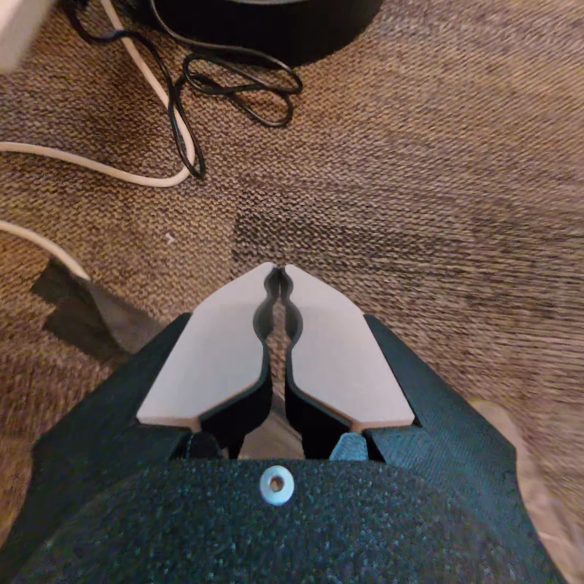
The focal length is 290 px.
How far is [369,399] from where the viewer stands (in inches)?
2.72

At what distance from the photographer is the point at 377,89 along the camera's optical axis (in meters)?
0.382

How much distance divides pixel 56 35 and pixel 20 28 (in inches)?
10.99

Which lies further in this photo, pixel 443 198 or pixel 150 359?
pixel 443 198

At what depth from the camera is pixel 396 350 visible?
83 millimetres

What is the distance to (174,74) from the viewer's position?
35.7 centimetres

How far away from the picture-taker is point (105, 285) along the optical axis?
327mm

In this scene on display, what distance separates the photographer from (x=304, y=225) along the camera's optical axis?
1.167 feet

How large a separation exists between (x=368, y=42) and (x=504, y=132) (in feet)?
0.723

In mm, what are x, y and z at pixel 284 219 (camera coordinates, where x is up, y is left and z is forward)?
(91, 10, 354)

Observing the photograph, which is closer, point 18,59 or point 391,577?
point 391,577

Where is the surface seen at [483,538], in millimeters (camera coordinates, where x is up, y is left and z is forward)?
(-37, -29, 45)

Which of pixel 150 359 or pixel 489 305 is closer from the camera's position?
pixel 150 359

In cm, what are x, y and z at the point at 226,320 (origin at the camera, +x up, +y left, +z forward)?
(-0.9, 2.1, 9.0)

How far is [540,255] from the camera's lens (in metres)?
0.379

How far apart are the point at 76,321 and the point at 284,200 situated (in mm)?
283

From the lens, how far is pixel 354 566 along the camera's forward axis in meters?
0.042

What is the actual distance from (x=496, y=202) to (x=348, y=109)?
0.752 feet

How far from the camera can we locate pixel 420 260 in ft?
1.195

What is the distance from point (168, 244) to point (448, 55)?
45.7 cm

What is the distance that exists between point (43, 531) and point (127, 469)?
13 millimetres

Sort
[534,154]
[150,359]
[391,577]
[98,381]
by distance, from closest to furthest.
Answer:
[391,577]
[150,359]
[98,381]
[534,154]

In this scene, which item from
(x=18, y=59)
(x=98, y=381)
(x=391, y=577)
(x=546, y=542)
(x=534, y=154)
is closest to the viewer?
(x=391, y=577)
